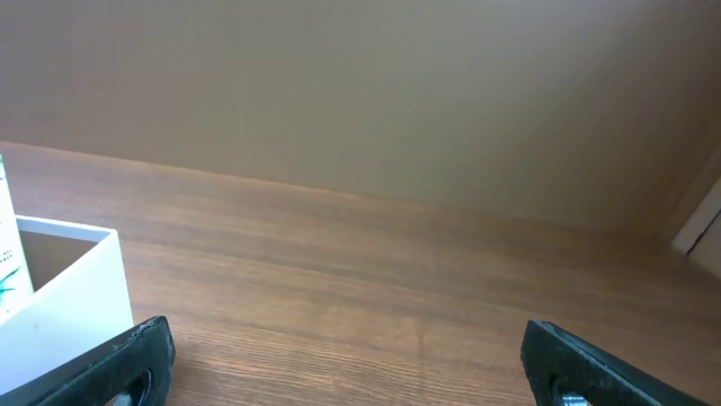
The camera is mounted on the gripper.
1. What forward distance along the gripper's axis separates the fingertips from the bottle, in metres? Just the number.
0.126
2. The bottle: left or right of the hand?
left
